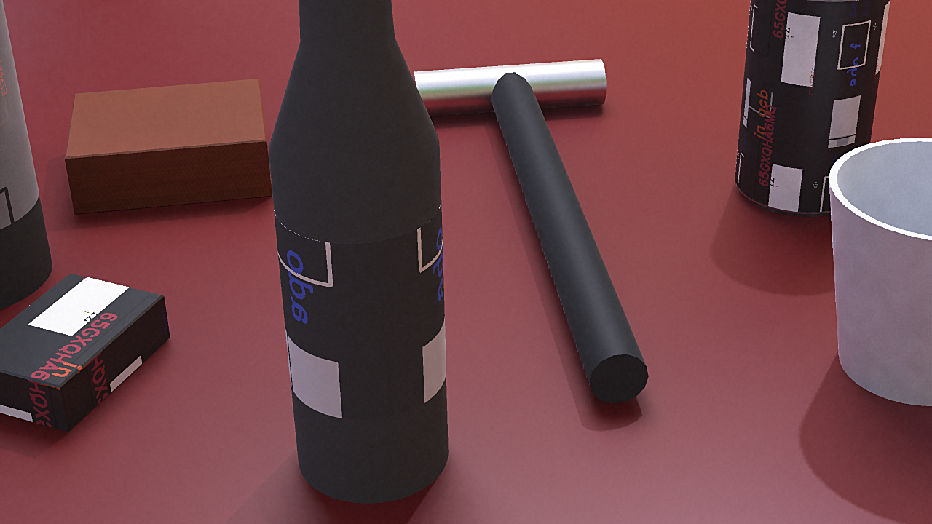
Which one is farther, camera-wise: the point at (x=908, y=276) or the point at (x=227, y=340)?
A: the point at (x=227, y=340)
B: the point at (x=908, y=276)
A
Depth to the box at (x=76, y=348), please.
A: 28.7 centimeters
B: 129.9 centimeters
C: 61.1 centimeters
C
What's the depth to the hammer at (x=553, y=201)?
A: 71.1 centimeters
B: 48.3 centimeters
A
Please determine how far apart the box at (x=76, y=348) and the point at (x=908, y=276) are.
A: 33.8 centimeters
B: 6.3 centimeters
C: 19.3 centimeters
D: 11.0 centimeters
A
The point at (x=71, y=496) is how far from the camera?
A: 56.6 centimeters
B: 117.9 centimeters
A
